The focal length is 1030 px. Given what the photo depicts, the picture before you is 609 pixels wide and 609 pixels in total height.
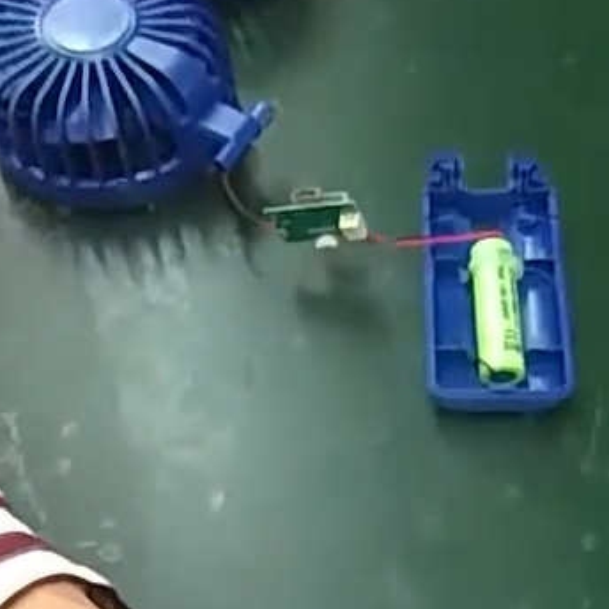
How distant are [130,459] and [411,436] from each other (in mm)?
91

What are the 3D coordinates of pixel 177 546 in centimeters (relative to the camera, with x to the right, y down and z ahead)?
(-3.9, 7.4, 30.8)

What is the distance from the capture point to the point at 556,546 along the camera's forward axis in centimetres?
30.5

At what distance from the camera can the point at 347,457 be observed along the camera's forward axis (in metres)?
0.33

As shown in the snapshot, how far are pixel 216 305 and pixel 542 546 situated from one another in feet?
0.45

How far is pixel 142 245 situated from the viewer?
1.236 feet

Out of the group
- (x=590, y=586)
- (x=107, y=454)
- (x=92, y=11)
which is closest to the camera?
(x=590, y=586)

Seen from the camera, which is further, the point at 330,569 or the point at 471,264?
the point at 471,264

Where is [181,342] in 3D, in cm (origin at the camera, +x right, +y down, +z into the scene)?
(-4.1, 1.4, 35.2)

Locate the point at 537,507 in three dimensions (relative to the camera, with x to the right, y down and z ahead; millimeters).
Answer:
(73, 63, 313)

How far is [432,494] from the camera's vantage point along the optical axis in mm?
318

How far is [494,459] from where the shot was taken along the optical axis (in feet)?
1.06

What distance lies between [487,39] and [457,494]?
180 millimetres

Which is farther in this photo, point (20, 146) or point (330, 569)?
point (20, 146)

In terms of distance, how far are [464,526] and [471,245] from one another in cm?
9.2

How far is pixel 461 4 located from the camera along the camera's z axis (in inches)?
16.47

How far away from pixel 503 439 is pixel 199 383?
102 millimetres

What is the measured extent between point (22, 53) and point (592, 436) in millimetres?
225

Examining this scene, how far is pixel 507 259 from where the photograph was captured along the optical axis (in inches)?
13.33

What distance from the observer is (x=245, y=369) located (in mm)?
344

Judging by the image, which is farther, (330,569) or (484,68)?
(484,68)

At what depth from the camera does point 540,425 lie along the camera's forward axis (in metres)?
0.33

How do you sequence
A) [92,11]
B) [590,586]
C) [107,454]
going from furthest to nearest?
[92,11], [107,454], [590,586]
